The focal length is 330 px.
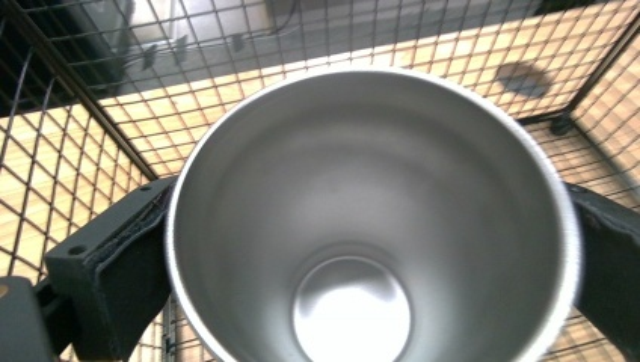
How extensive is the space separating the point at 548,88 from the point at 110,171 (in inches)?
15.04

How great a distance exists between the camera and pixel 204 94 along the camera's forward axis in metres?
0.314

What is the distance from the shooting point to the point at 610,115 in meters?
0.269

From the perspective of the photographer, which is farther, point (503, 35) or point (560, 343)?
point (503, 35)

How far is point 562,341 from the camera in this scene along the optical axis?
18.0cm

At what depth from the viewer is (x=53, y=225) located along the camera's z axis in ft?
0.785

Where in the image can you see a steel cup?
(373,227)

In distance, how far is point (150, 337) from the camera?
0.192 metres

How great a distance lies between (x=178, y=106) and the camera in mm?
304

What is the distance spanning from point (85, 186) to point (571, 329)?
0.344 m

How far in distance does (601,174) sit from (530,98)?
86 mm

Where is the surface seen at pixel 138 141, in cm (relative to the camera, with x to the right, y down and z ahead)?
(-15.6, -3.5, 28.0)

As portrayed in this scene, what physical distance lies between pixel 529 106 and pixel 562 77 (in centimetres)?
5.6

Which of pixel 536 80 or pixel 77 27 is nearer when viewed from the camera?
pixel 536 80

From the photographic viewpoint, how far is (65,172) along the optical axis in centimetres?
26.5

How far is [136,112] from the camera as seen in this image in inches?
11.81

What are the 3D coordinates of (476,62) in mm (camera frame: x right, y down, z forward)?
(151, -115, 315)

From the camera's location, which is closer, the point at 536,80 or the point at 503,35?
the point at 536,80
